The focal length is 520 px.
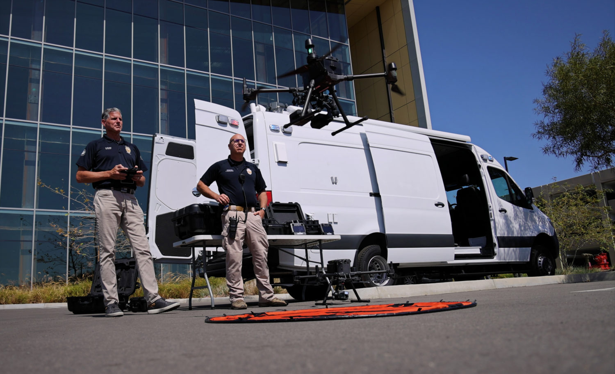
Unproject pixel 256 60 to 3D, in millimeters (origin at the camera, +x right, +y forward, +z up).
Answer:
(-2124, 21531, 5280)

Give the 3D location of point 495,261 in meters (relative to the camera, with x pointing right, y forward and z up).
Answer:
(3.26, 9.00, -1.29)

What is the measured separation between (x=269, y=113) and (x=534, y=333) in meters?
5.34

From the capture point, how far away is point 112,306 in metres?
4.70

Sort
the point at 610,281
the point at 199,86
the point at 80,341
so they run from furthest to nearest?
the point at 199,86, the point at 610,281, the point at 80,341

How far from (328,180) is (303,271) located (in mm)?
1270

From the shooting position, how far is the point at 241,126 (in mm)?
6785

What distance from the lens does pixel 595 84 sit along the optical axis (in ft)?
35.2

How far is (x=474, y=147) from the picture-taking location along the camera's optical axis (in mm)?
9453

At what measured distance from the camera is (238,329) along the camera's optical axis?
2.88 meters

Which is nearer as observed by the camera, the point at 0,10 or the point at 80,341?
the point at 80,341

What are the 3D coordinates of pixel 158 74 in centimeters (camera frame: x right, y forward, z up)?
(-555, 1922, 419)

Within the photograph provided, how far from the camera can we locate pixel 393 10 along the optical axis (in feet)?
87.3

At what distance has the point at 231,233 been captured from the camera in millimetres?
5168

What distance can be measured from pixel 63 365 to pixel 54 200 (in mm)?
15676

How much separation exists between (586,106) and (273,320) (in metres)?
10.2

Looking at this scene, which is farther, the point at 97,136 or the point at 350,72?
the point at 350,72

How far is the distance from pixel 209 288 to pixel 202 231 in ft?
2.12

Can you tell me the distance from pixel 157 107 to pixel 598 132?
14.0 metres

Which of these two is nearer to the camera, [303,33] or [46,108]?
[46,108]

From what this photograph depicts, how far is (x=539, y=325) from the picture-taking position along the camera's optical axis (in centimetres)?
218

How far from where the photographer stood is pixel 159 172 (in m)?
7.37

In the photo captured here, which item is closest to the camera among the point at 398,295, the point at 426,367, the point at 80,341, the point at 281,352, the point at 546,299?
the point at 426,367
